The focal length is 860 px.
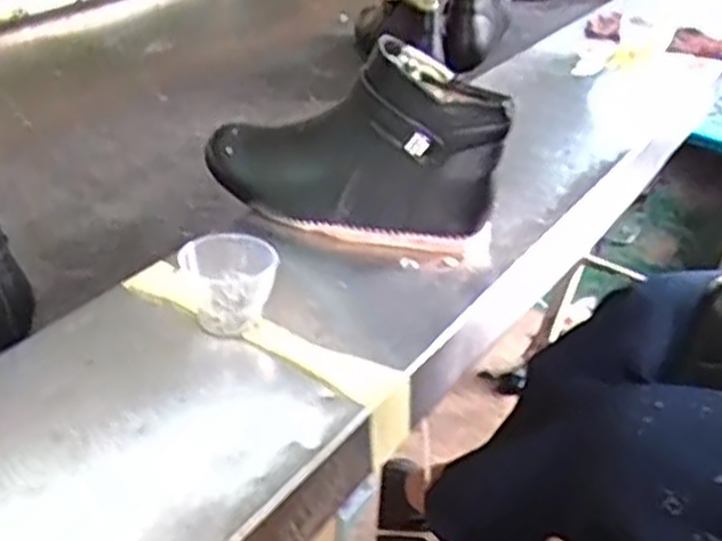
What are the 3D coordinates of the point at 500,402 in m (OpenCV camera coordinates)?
(0.217, 0.205, 1.345)

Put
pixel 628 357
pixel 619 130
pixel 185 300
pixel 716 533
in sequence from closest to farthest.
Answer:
pixel 185 300
pixel 716 533
pixel 628 357
pixel 619 130

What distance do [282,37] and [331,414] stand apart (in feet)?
3.210

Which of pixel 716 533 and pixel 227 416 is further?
pixel 716 533

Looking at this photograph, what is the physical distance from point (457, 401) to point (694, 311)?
23.24 inches

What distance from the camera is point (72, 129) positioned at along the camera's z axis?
91.2 centimetres

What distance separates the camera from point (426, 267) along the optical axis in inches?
26.92

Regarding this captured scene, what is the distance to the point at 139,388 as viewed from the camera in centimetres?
53.6

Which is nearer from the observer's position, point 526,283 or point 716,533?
point 716,533

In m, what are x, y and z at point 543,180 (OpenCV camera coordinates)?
(0.169, -0.083, 0.805)

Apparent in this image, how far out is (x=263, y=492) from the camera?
0.468m

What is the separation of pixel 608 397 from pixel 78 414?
477 mm

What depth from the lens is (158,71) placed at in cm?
107.1

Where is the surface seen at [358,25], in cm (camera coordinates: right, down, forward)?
(-0.4, -33.3, 117.6)

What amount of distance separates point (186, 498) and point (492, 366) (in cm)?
101.2

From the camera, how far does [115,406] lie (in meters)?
0.518

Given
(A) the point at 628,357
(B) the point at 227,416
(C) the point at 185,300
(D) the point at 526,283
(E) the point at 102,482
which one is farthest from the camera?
(D) the point at 526,283

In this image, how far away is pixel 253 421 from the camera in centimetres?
52.3

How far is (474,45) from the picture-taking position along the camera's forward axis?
3.756ft

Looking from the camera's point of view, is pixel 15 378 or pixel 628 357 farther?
pixel 628 357

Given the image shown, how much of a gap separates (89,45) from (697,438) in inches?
34.60

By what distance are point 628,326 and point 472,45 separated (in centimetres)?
48.4

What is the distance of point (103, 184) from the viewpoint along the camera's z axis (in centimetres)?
81.9
